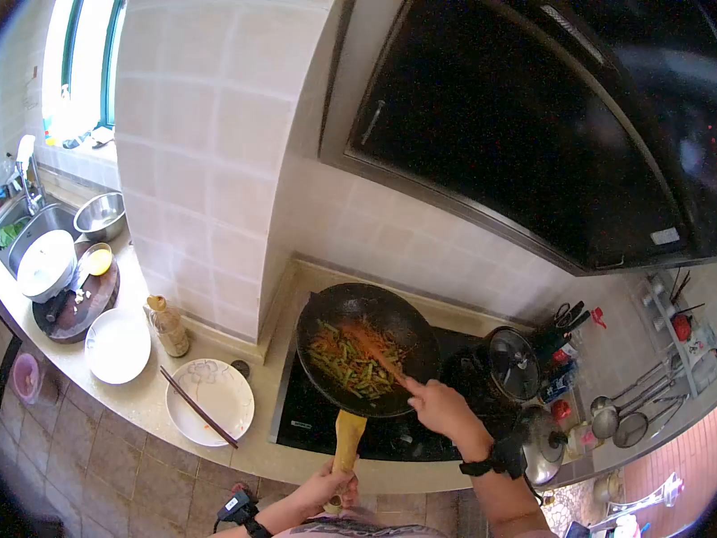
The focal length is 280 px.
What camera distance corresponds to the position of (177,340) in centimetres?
46.9

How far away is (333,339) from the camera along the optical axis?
0.602 meters

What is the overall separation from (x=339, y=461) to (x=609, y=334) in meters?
1.053

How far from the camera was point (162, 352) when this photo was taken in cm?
48.9

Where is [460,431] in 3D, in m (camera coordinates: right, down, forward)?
(0.136, 0.219, 0.305)

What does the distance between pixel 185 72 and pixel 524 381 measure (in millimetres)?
1071

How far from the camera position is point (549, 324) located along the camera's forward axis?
775 millimetres

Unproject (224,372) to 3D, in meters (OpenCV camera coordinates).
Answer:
(-0.296, 0.230, 0.528)

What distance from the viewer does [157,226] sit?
37.4cm

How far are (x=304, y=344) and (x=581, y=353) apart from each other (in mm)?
945

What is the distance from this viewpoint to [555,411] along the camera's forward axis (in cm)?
68.5

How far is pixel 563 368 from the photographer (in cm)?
71.7

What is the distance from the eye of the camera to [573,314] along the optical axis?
731 mm

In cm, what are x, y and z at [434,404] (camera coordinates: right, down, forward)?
(10.6, 19.1, 34.3)

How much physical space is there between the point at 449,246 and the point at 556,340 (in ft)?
1.730

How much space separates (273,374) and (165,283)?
0.321 metres

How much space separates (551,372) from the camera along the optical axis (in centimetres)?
72.0

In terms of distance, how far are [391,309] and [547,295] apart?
570 mm
